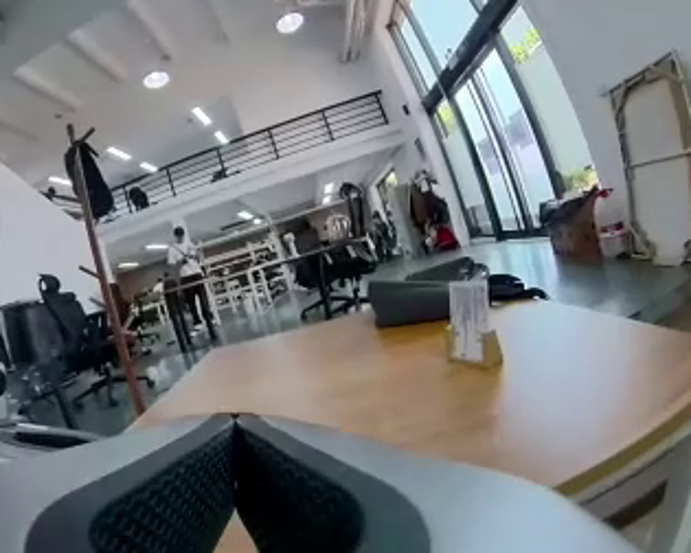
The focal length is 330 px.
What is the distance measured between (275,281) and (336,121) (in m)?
3.198

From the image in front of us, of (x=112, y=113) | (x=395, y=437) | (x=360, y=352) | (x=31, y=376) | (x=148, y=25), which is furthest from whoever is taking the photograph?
(x=112, y=113)

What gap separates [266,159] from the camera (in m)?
5.743

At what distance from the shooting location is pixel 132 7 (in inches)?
122.50

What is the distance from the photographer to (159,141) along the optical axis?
5.217m

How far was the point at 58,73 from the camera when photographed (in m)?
3.405

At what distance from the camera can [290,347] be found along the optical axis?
3.323 feet

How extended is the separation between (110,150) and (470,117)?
6206mm

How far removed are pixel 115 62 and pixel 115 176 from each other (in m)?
2.284

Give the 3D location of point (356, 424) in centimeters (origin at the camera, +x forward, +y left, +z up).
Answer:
(50.1, -2.4, -22.3)

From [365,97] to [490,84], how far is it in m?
2.679

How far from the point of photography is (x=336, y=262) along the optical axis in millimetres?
2896

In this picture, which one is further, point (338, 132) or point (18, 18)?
point (338, 132)

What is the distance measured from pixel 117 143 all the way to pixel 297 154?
3.480m

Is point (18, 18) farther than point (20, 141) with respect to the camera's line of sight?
No

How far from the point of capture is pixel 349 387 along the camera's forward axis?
647 mm

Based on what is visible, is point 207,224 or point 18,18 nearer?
point 18,18

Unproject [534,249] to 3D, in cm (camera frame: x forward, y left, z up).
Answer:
(373.3, -211.4, 27.1)

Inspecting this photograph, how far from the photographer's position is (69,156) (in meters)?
0.823

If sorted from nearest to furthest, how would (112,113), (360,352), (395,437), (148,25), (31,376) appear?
(395,437) < (360,352) < (31,376) < (148,25) < (112,113)

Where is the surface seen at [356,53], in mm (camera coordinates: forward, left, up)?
(5757, -437, 4209)

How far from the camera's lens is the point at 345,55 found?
5647 mm

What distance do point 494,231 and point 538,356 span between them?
4913 millimetres
